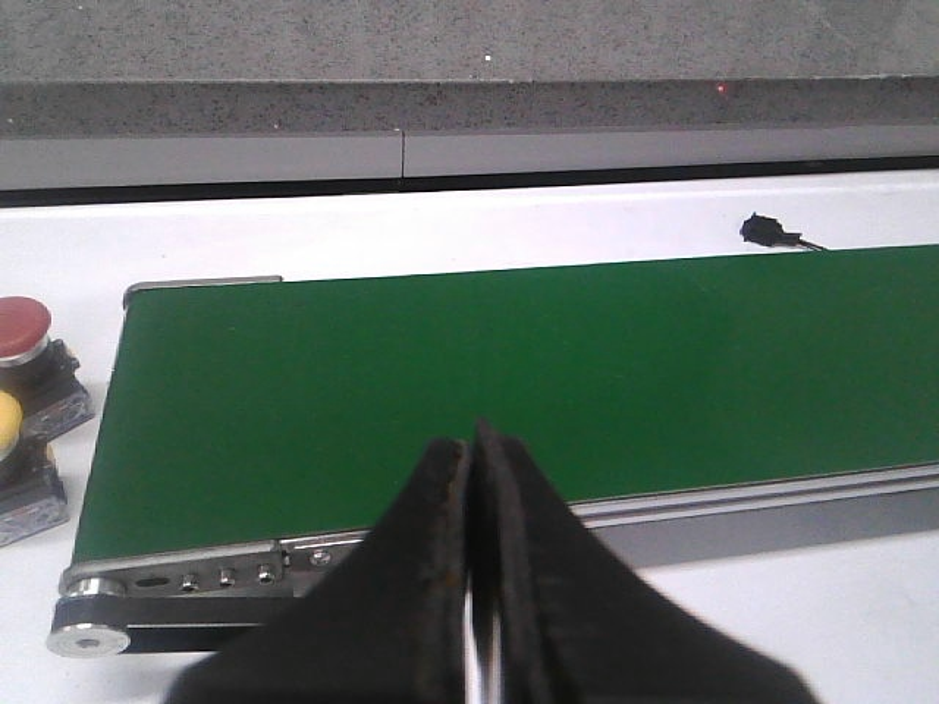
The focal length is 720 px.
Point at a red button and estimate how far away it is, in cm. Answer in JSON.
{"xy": [22, 330], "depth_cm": 34.4}
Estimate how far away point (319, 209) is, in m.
0.541
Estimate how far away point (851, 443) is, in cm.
33.9
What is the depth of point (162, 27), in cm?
51.7
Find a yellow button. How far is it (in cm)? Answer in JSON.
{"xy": [8, 423], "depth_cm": 30.9}
